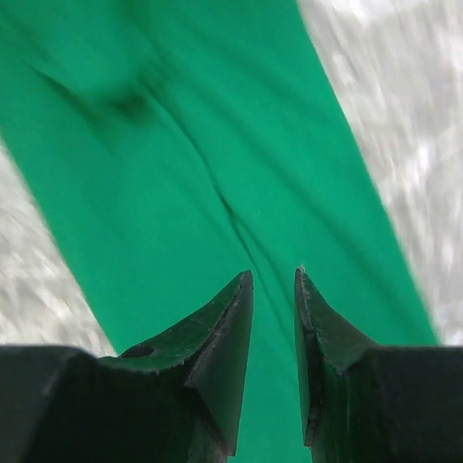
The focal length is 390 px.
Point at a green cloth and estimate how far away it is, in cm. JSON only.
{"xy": [176, 135], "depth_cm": 24.1}
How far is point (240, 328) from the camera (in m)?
0.126
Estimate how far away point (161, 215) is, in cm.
24.8
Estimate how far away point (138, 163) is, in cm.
23.9
